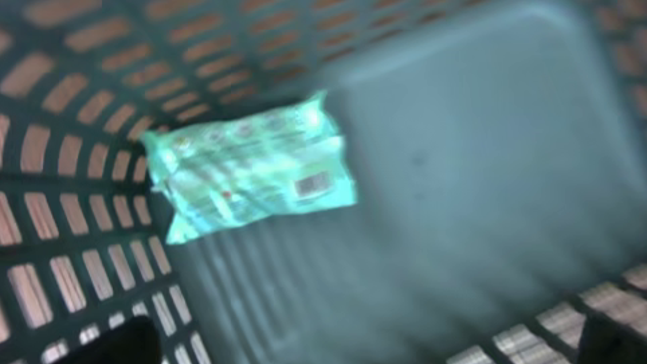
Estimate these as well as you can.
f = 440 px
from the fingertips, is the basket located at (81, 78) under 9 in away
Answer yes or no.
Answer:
Yes.
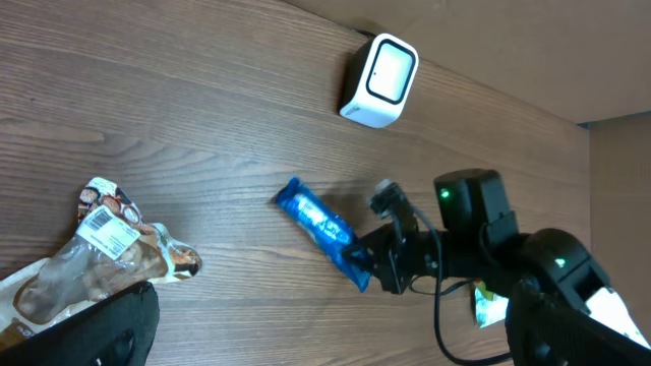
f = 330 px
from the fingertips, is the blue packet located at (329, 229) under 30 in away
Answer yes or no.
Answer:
Yes.
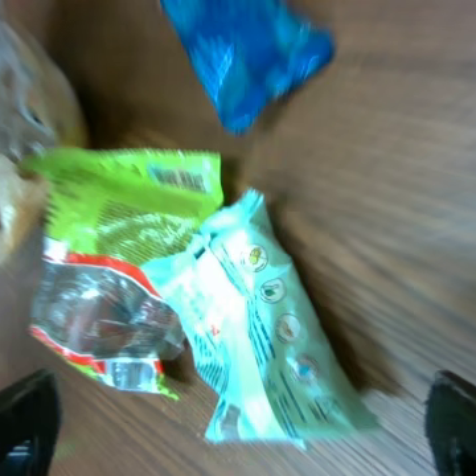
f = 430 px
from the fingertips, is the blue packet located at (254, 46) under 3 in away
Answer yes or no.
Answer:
No.
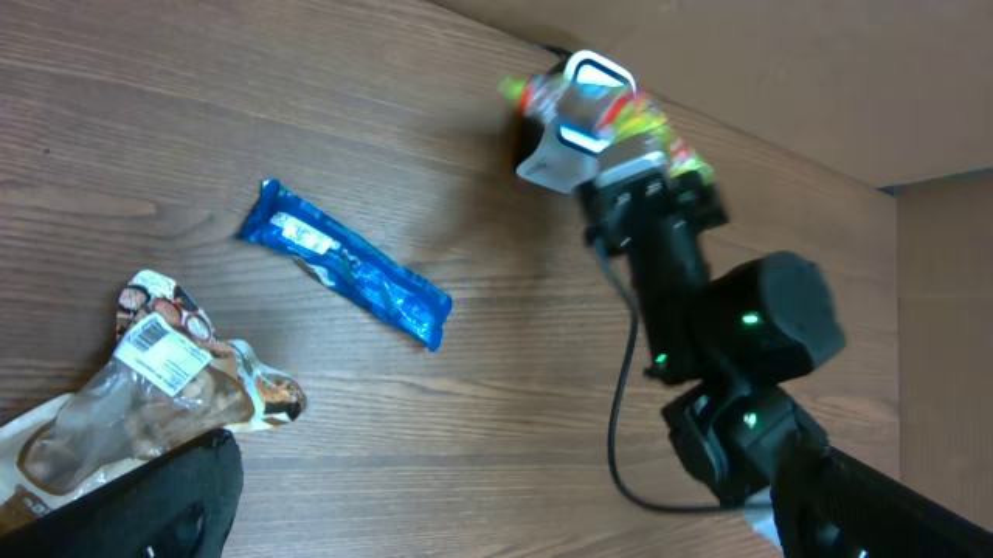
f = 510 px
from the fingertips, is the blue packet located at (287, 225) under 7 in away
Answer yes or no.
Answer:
No.
